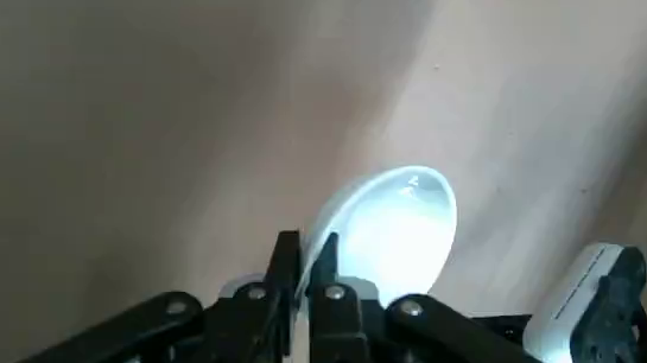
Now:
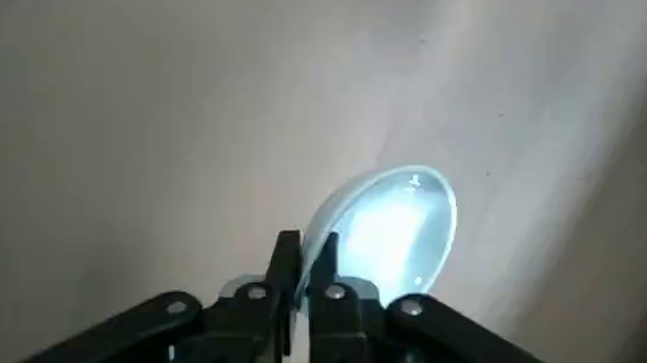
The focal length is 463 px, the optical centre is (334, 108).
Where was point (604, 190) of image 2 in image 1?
[611, 200]
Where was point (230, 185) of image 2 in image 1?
[261, 210]
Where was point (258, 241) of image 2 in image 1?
hidden
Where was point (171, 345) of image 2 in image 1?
on the gripper
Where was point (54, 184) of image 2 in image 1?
[101, 216]
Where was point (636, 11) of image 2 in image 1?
[637, 30]
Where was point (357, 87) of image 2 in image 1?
[378, 114]
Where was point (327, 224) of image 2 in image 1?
moved
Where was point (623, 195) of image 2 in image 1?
[629, 204]
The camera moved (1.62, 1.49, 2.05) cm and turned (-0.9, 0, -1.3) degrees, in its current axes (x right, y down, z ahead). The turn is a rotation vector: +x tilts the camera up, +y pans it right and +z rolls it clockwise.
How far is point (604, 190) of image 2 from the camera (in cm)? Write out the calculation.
In image 1: (611, 200)
Lens distortion: small
Without the rotation = (611, 200) rotated by (0.9, 0, 1.3) degrees = (608, 199)
Disparity in y = 199 - 190 = 9 px, too small to triangulate
Depth by eye ≈ 55.1 cm
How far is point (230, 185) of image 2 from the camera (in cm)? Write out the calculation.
In image 1: (261, 210)
Lens distortion: small
Without the rotation = (261, 210) rotated by (0.9, 0, 1.3) degrees = (259, 201)
Disparity in x = 259 - 230 = 29 px
Pixels from centre = 259 - 334 = -75 px
Depth = (focal length * move right - pixels from centre * move ahead) / disparity = (463 * 1.62 - (-75) * 2.05) / 29 = (750.06 - (-153.75)) / 29 = 903.81 / 29 = 31.2 cm
